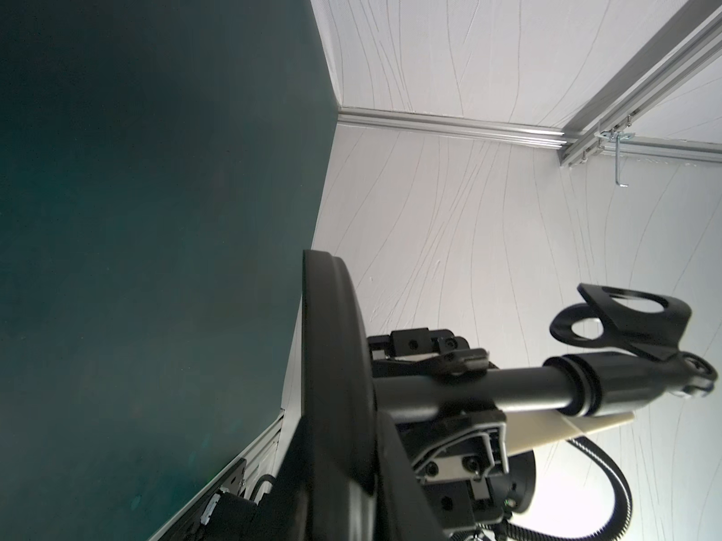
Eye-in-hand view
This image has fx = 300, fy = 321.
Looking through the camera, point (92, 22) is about 16.8 cm away.
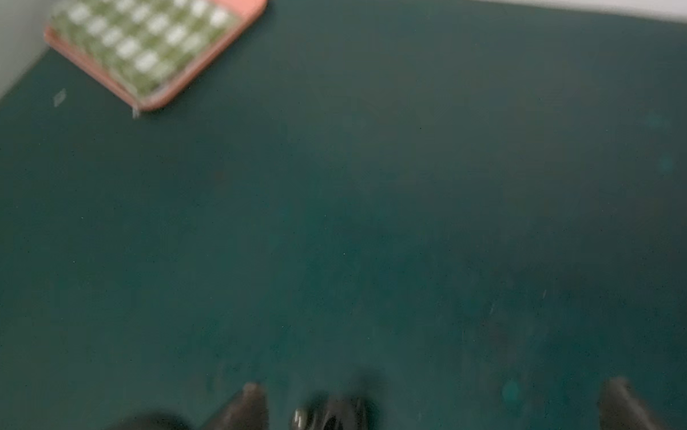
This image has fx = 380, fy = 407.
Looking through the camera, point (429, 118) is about 39.5 cm away.
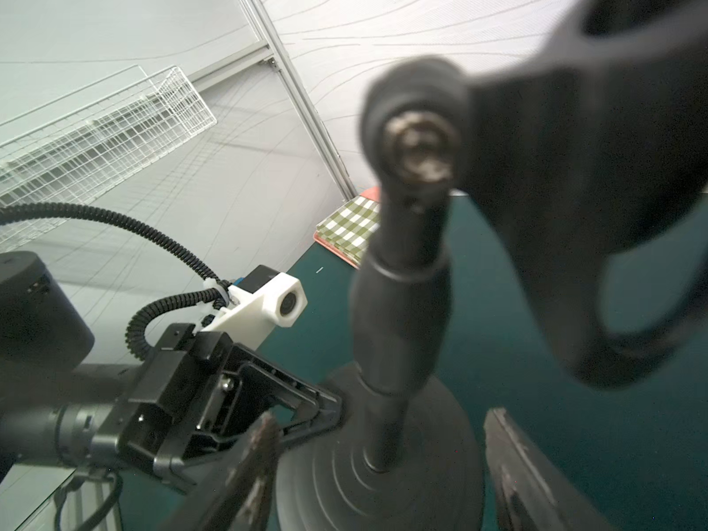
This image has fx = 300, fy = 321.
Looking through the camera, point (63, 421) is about 18.3 cm away.
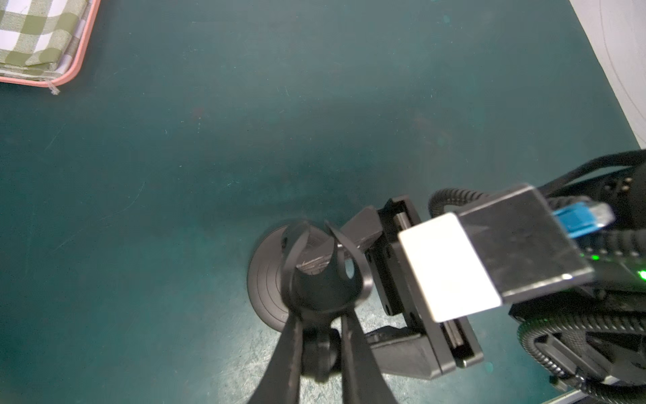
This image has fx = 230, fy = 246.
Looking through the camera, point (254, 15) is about 32.5 cm away.
